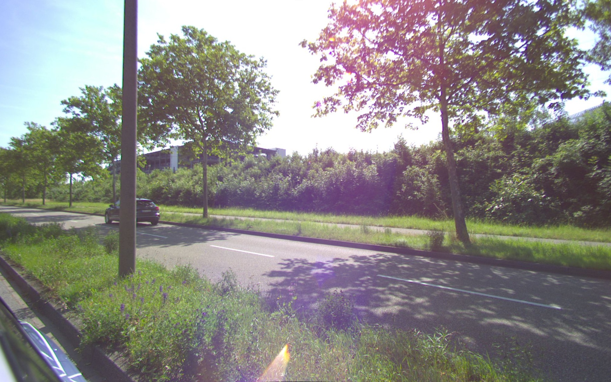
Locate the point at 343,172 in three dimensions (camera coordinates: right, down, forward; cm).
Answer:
(367, -148, 2717)

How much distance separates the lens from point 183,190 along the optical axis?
43327 millimetres

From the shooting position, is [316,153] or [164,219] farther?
[316,153]

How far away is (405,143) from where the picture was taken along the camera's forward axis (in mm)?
28595

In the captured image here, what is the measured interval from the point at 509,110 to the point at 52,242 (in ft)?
49.4

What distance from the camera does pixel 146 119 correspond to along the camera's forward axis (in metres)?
18.2

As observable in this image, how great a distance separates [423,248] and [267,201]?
23.8 metres

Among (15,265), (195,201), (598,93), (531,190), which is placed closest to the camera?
(15,265)

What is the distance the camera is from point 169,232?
14.7 metres

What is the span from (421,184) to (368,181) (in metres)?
3.81

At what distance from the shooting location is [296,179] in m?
31.5

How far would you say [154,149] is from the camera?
2132 cm

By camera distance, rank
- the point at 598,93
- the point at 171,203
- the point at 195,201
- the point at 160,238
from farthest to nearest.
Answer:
1. the point at 171,203
2. the point at 195,201
3. the point at 160,238
4. the point at 598,93

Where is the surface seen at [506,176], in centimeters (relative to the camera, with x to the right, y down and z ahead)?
(1368, -89, 2115)

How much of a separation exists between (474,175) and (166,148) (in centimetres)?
2122

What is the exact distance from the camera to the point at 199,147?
2022cm

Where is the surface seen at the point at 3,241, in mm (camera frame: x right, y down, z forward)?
(-7789, 1321, 8315)

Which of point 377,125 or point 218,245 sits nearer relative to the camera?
point 218,245

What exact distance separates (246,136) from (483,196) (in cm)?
1580

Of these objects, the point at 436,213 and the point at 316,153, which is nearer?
the point at 436,213

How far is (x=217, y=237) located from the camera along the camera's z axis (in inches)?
510

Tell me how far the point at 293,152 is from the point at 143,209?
80.2 ft

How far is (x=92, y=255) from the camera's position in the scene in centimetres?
686
